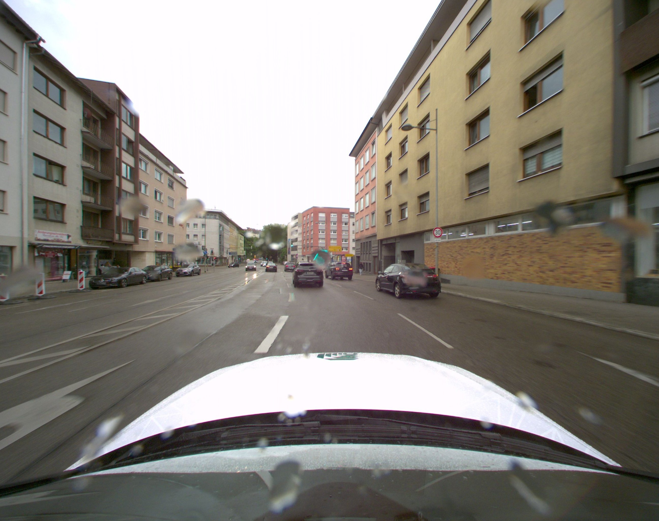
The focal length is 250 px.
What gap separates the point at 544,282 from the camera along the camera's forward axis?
9961 millimetres

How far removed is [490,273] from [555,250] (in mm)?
3317

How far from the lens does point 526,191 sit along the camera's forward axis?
10.2 metres

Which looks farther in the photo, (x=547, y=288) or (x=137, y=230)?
(x=137, y=230)

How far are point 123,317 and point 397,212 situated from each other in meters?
20.1

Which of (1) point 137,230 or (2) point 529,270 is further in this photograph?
(1) point 137,230

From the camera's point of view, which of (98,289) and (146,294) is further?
(98,289)

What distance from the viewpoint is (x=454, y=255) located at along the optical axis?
50.4 ft

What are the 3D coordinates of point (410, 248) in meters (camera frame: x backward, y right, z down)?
(-21.05, 6.50, -0.90)

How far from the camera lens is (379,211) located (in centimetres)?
2697

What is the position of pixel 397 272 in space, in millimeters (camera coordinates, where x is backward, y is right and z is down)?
(-10421, 2666, 552)

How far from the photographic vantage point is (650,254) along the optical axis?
8050 mm

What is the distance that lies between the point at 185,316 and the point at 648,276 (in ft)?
43.6

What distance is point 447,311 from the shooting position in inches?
288

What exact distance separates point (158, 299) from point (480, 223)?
16.2 meters

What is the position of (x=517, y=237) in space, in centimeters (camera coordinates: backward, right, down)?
(-1111, 827, -96)

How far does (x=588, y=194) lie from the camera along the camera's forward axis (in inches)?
319

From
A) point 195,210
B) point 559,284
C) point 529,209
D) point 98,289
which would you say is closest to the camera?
point 559,284

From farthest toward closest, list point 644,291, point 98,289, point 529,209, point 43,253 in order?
point 43,253 > point 98,289 > point 529,209 > point 644,291

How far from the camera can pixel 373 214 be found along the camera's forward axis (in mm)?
30042

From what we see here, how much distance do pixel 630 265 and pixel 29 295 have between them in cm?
2558

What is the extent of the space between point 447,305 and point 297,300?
559 centimetres

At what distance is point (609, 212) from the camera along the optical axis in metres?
7.87
